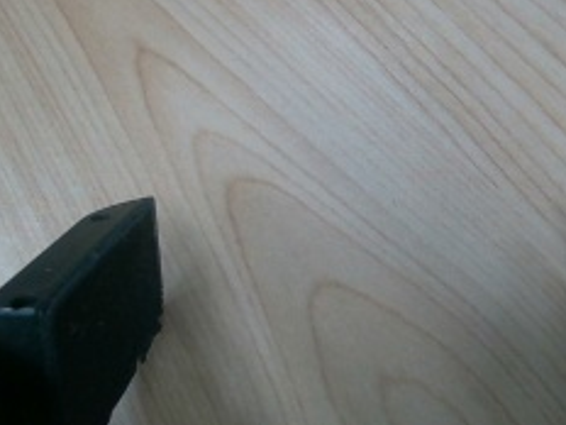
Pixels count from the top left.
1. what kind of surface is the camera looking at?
light wood grain surface
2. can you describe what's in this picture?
a close-up of a pale wood-grain surface with a dark, blocky gripper part poking in at the lower left.
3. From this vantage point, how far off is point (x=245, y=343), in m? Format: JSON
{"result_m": 0.102}
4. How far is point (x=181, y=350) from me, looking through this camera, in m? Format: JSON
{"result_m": 0.102}
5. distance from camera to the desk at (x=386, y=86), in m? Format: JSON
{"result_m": 0.126}
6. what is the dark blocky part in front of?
it's in front of a light wood-grain surface.
